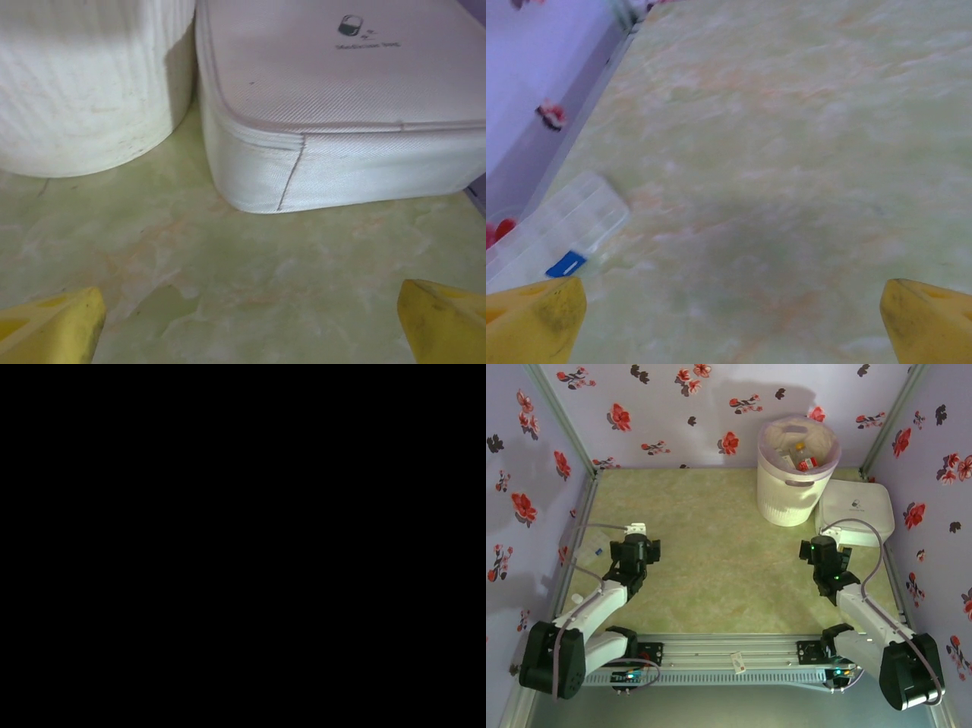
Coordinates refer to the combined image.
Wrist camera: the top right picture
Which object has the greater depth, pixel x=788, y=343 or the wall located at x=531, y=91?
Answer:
the wall located at x=531, y=91
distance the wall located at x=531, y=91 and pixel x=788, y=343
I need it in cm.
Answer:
roughly 39.5 cm
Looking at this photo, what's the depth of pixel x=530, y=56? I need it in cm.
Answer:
roughly 36.2 cm
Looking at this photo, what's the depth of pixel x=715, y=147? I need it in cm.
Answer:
roughly 27.8 cm
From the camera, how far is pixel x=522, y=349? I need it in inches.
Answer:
roughly 2.6 in
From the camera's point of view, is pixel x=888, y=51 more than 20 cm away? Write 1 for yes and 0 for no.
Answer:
1
